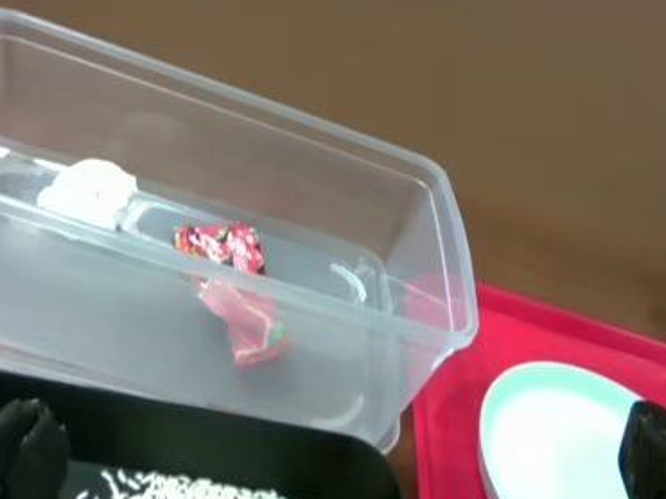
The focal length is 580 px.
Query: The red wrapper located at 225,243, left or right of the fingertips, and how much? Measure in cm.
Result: left 8.1 centimetres
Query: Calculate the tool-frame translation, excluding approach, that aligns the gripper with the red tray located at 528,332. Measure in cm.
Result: right 14.5 centimetres, down 20.5 centimetres
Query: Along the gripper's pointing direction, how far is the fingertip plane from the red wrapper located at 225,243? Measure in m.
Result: about 0.283 metres
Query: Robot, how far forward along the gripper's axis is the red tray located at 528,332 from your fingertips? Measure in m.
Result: about 0.304 metres
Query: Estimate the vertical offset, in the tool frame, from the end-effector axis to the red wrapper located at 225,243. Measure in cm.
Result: down 11.4 centimetres
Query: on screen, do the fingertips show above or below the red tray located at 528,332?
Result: below
